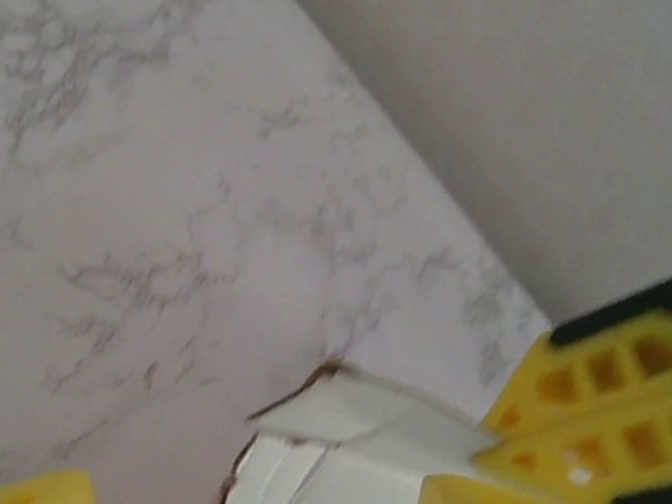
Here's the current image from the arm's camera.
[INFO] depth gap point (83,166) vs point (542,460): 17 centimetres
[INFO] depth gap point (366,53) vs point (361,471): 53 centimetres
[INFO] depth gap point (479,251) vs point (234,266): 27 centimetres
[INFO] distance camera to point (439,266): 58 centimetres
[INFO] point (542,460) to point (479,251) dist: 50 centimetres
